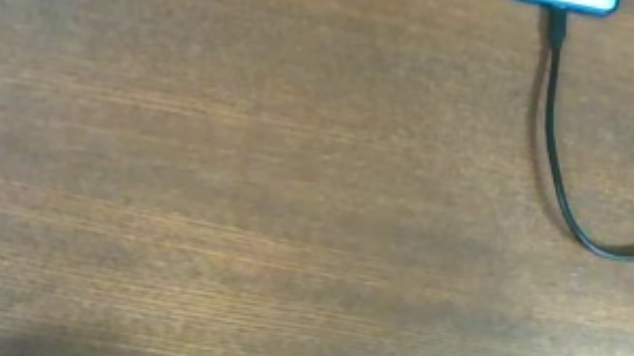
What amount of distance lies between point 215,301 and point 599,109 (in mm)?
243

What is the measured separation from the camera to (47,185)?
1.088 ft

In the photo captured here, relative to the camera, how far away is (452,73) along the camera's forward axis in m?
0.379

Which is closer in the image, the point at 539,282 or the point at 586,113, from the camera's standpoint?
the point at 539,282

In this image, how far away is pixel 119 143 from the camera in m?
0.341

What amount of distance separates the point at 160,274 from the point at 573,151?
235mm

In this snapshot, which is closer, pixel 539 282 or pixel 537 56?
pixel 539 282

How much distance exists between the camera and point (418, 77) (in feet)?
1.229

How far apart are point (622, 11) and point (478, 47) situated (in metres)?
0.101

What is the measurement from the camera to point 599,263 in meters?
0.374

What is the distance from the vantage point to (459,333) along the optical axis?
13.89 inches

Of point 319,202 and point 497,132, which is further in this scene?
point 497,132

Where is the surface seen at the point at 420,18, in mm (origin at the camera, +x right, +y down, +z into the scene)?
(58, -88, 381)

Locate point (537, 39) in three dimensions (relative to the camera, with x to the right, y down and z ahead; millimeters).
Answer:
(128, -80, 392)

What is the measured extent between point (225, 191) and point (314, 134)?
0.177 ft

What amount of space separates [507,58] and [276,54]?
130mm

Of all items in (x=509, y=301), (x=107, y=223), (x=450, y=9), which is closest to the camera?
(x=107, y=223)

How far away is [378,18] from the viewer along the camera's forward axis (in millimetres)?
376

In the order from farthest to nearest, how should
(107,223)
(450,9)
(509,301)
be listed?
(450,9)
(509,301)
(107,223)

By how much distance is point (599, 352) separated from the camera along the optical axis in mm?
365

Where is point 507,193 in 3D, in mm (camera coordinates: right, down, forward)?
(106, 9, 372)

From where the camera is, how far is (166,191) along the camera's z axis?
340mm

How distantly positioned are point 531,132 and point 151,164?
204mm
